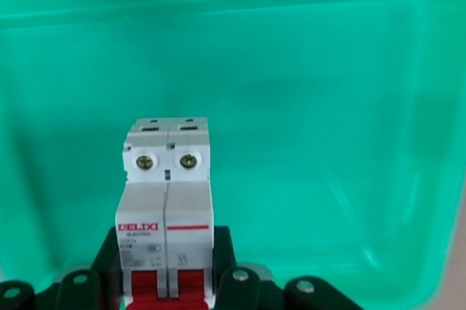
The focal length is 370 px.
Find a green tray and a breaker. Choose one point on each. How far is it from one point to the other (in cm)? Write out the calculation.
Green tray: at (336, 76), depth ≈ 23.7 cm
Breaker: at (165, 219), depth ≈ 13.3 cm
Difference across the image ≈ 12.0 cm
Depth difference = 23.7 - 13.3 = 10.4 cm
Straight-line distance = √(difference across the image² + depth difference²) = √(12.0² + 10.4²) = 15.9 cm
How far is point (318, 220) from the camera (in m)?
0.28
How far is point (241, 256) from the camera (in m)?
0.30
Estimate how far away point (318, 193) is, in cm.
27.3
